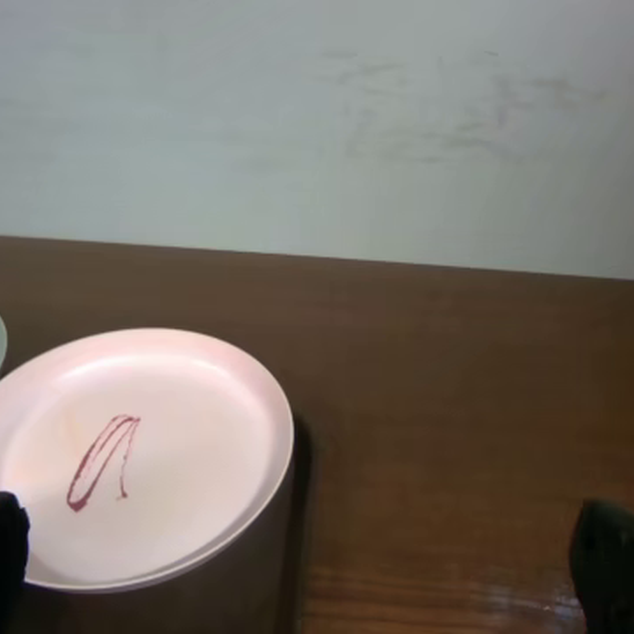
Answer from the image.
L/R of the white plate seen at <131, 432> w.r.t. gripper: left
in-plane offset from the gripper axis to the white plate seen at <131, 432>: left: 10.1 cm / down: 13.6 cm
